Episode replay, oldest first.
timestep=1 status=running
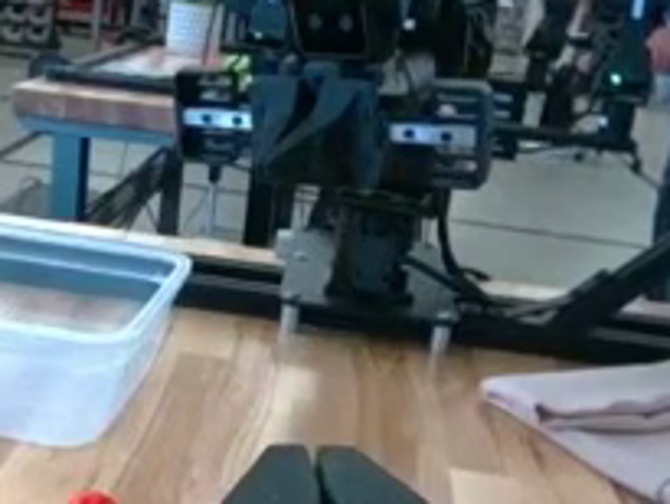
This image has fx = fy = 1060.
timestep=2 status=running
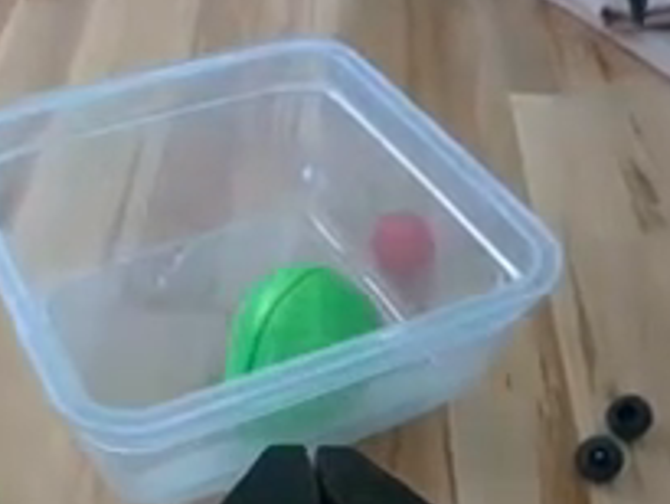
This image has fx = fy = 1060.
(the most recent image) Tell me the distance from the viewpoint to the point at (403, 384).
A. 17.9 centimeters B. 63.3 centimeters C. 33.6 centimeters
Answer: C. 33.6 centimeters
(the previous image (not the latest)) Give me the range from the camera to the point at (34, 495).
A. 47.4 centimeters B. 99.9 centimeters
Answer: A. 47.4 centimeters
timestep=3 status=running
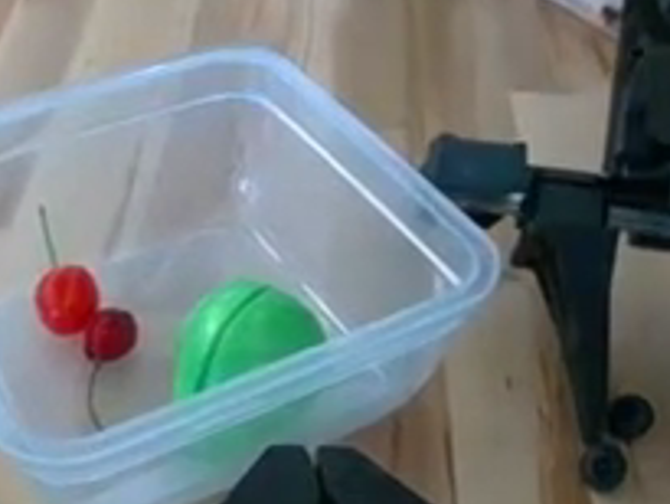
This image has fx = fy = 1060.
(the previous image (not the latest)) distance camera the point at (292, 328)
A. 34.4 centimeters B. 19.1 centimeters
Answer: A. 34.4 centimeters
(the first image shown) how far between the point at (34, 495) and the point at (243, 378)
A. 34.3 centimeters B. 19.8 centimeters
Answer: B. 19.8 centimeters
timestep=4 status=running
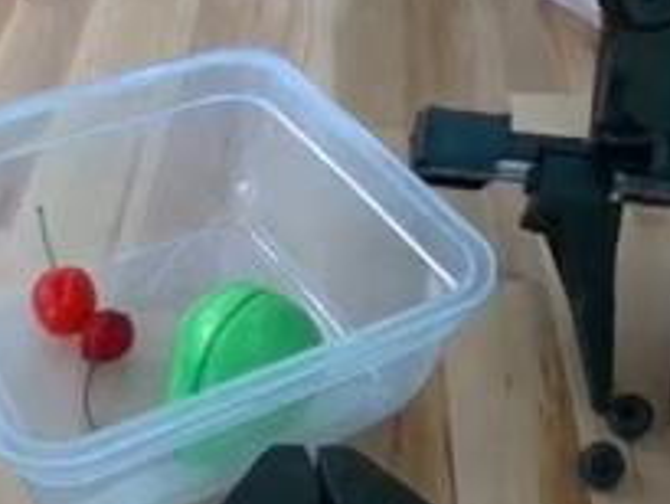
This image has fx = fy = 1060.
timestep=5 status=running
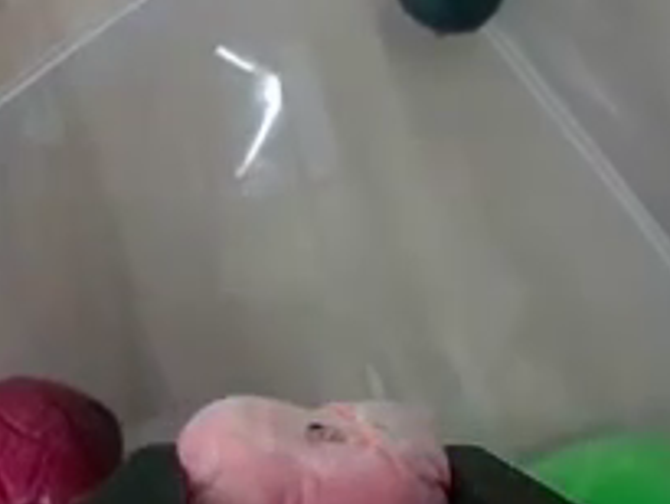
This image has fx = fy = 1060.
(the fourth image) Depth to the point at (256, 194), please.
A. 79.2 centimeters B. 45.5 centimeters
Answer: B. 45.5 centimeters
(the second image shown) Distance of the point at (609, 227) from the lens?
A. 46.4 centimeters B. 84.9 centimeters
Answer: A. 46.4 centimeters
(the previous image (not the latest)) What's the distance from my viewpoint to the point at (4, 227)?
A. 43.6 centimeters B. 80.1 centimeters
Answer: A. 43.6 centimeters
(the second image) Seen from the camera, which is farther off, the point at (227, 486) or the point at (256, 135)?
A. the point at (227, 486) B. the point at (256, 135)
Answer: B. the point at (256, 135)
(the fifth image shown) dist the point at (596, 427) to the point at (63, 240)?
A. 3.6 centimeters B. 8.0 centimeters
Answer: B. 8.0 centimeters
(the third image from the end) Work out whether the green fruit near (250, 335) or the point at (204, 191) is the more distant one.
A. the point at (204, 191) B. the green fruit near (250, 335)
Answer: A. the point at (204, 191)
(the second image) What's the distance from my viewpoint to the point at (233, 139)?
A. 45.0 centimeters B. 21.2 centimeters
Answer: A. 45.0 centimeters
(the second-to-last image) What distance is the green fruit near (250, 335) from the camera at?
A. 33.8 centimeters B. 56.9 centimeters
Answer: A. 33.8 centimeters
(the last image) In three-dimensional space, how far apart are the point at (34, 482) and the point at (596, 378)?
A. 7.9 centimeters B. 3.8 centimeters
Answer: A. 7.9 centimeters
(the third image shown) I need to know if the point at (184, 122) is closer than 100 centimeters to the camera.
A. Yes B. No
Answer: A. Yes
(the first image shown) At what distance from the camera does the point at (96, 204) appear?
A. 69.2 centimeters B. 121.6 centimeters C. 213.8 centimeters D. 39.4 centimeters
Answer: C. 213.8 centimeters
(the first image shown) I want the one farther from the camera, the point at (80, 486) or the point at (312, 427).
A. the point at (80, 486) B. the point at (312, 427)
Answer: B. the point at (312, 427)
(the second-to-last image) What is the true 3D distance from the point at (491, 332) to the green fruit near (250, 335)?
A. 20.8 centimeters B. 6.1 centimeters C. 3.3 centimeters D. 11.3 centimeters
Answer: D. 11.3 centimeters
